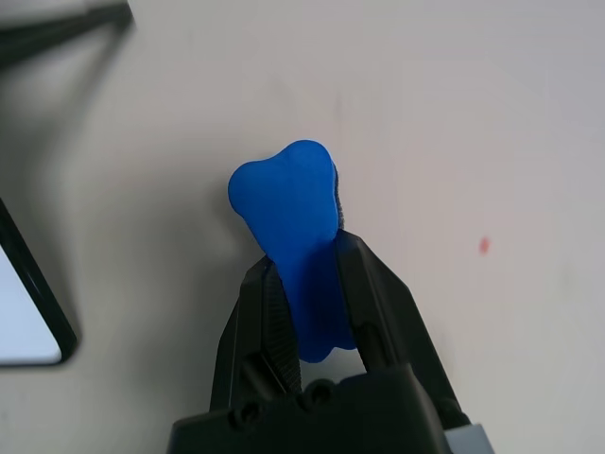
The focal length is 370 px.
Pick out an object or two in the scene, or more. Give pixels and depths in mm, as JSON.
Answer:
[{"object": "eraser", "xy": [294, 213], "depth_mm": 118}]

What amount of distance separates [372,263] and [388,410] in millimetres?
47

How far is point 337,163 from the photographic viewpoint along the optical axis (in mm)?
126

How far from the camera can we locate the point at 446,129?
0.125 meters

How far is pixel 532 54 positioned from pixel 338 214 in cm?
8.7

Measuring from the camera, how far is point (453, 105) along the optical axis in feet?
0.414

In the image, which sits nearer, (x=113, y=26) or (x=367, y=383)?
(x=367, y=383)

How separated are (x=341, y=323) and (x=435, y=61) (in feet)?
0.311

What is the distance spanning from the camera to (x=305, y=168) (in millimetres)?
120

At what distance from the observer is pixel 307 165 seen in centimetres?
12.0

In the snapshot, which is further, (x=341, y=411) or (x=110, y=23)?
(x=110, y=23)

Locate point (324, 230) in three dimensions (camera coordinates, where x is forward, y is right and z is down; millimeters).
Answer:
(121, 9, 1)

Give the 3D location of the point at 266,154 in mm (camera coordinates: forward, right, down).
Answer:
(127, -11, -24)

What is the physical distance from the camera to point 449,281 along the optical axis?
125mm

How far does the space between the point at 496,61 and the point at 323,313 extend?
0.105 m

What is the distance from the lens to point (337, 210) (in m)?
0.122

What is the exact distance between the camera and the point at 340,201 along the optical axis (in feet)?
0.403
